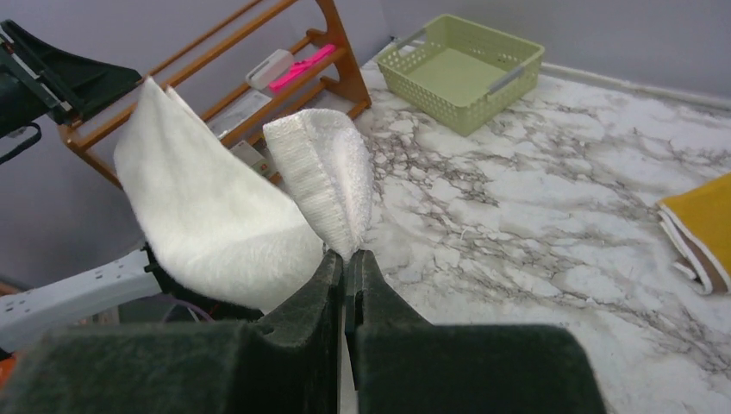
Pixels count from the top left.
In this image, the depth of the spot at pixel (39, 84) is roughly 0.38 metres.
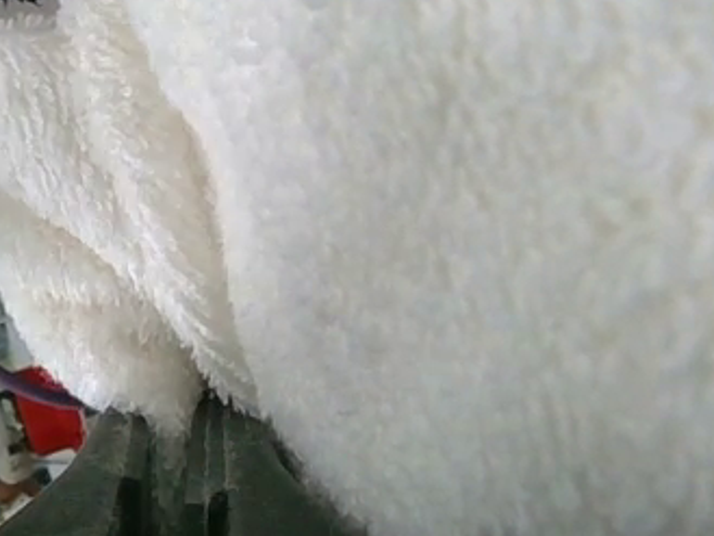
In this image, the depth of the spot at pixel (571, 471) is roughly 0.08 metres.
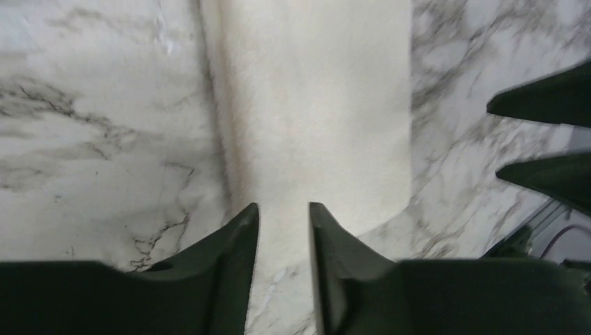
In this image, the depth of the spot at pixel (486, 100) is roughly 0.35 metres.
